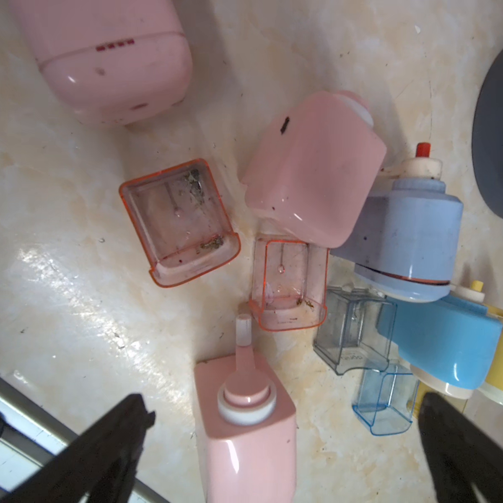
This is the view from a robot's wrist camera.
For the jaws to reach the pink sharpener at (x=248, y=435), they need to travel 1.8 cm to the left, 6.6 cm down and 3.2 cm forward.
